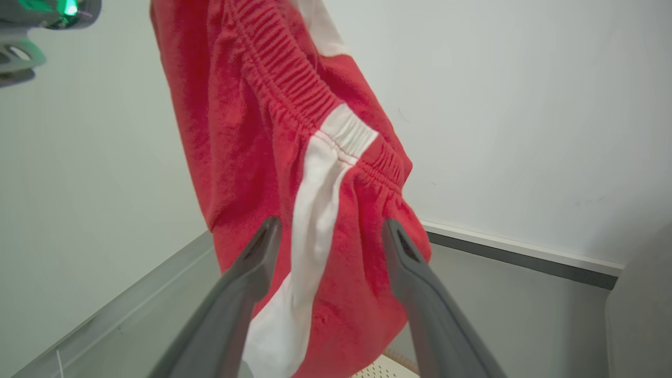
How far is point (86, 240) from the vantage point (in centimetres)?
57.0

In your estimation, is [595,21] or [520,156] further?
[520,156]

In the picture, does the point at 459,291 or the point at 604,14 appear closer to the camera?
the point at 604,14

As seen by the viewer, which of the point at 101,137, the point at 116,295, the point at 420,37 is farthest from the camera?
the point at 116,295

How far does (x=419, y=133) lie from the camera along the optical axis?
59.0cm

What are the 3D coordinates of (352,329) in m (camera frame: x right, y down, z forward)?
(0.009, 0.063, 0.130)

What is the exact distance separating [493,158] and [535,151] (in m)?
0.073

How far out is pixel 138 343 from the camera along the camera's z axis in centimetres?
59.0

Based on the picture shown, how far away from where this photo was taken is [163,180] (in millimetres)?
689

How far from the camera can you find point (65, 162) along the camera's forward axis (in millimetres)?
498

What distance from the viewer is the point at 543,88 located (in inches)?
16.37

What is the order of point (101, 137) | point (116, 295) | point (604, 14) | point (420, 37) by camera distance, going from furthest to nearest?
point (116, 295), point (101, 137), point (420, 37), point (604, 14)

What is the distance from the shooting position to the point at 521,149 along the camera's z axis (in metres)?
0.488

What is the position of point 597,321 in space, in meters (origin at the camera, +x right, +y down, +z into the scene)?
(0.529, 0.230, 0.480)

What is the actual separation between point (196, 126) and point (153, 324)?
72.8cm

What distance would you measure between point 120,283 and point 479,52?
38.40 inches

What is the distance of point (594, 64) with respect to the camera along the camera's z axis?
36.1 cm

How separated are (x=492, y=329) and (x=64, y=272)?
37.39 inches

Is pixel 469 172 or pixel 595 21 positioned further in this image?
pixel 469 172

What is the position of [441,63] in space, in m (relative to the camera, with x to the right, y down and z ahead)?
(0.206, -0.278, 0.484)

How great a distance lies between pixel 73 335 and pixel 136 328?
135mm

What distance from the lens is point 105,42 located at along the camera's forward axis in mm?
505

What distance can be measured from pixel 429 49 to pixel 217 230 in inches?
20.78
